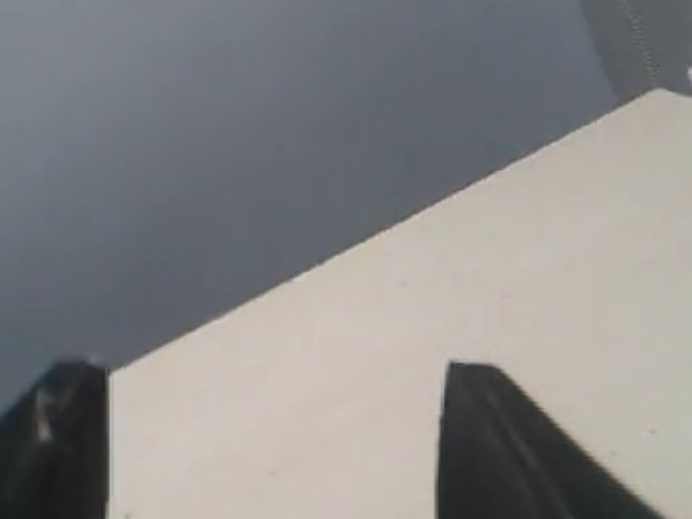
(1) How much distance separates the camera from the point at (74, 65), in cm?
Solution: Approximately 85.7 centimetres.
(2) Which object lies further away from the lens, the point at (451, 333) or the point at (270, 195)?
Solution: the point at (270, 195)
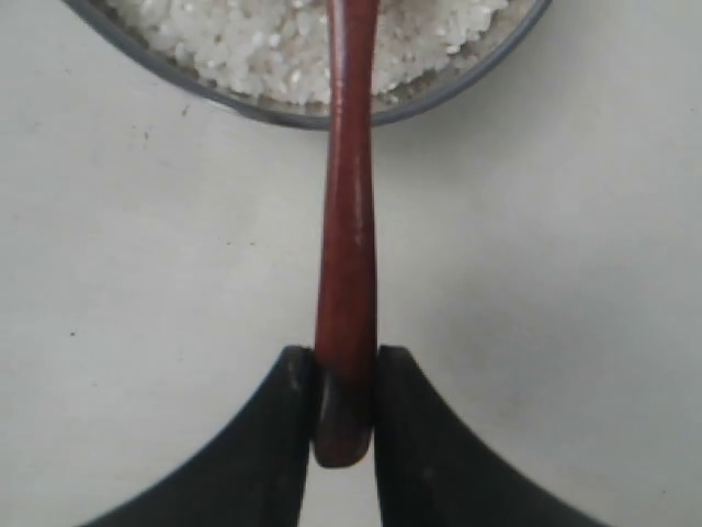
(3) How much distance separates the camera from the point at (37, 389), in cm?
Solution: Approximately 18.2 centimetres.
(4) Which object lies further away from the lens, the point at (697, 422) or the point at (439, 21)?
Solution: the point at (697, 422)
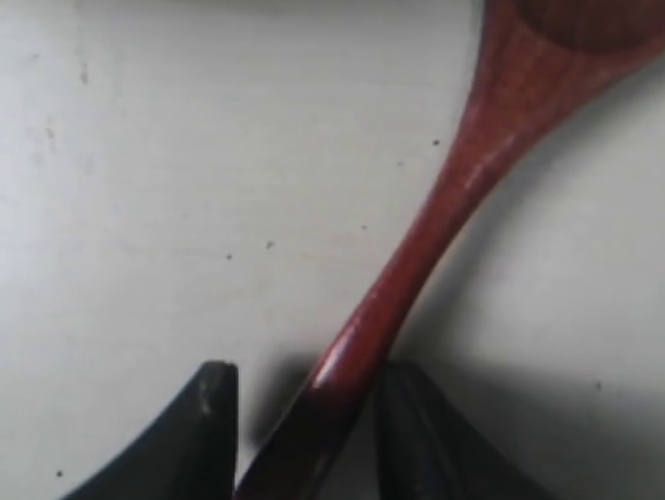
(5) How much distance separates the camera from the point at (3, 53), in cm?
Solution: Approximately 13.2 centimetres.
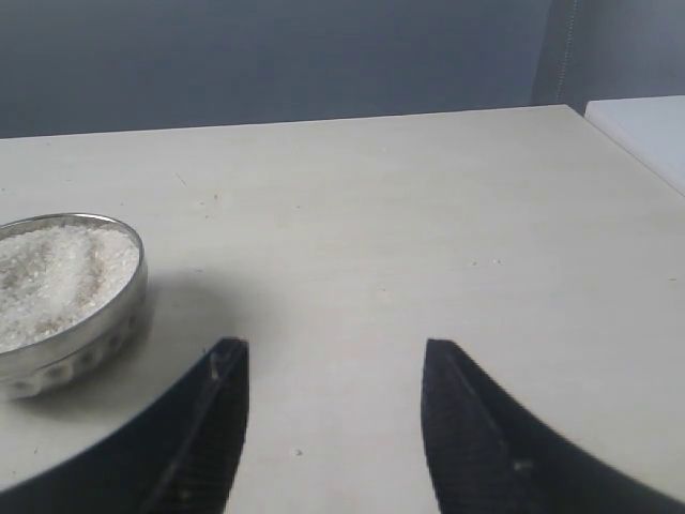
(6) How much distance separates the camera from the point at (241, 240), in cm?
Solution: Approximately 46.0 centimetres.
